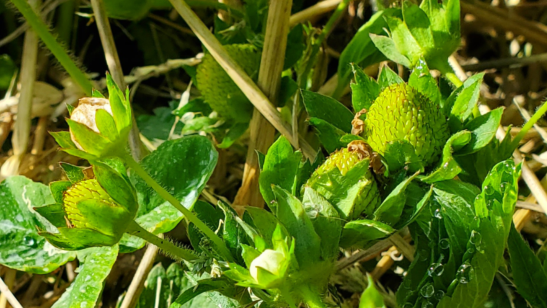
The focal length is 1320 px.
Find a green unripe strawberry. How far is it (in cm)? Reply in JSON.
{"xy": [405, 127], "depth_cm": 22.3}
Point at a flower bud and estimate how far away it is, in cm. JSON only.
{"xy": [98, 125], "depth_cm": 21.7}
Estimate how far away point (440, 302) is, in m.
0.226
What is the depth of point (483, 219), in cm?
21.9
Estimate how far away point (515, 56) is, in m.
0.317
